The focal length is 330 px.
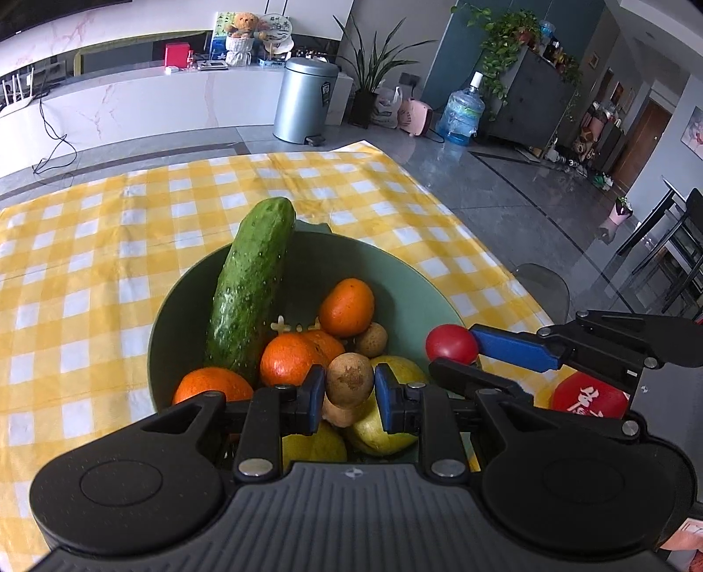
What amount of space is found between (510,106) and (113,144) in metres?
2.735

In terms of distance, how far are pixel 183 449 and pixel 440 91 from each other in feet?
8.859

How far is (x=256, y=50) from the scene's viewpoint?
1295 millimetres

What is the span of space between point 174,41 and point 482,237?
70.33 inches

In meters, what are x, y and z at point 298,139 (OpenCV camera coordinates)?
(-0.261, -0.734, 1.423)

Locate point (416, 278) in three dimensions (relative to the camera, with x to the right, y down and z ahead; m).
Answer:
(0.046, -0.011, 0.237)

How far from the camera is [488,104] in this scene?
210.4cm

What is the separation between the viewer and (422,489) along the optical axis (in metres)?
0.054

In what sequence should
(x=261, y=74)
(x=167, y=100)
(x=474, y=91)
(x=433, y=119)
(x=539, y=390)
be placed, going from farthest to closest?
1. (x=433, y=119)
2. (x=474, y=91)
3. (x=261, y=74)
4. (x=167, y=100)
5. (x=539, y=390)

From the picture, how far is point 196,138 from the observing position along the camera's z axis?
126.6 centimetres

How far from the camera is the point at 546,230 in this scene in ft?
5.311

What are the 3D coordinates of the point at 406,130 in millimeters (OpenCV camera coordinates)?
(349, -1075, 1948)

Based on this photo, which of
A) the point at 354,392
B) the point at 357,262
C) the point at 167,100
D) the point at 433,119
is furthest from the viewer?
the point at 433,119

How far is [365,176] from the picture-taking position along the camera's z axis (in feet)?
1.556

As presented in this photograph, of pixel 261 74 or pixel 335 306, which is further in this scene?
pixel 261 74

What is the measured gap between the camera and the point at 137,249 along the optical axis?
0.280m

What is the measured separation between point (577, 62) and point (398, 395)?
3929 mm

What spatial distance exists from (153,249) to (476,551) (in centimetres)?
34.5

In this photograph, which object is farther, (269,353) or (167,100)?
(167,100)

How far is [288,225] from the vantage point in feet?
0.650

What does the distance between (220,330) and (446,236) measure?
0.347 meters

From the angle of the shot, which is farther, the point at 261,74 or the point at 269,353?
the point at 261,74

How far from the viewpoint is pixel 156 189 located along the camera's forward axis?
347mm
